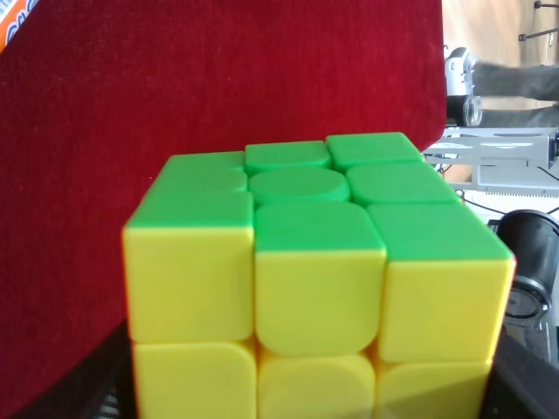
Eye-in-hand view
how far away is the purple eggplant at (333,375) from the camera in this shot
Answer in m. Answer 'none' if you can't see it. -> none
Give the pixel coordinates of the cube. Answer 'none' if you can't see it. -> (314,271)
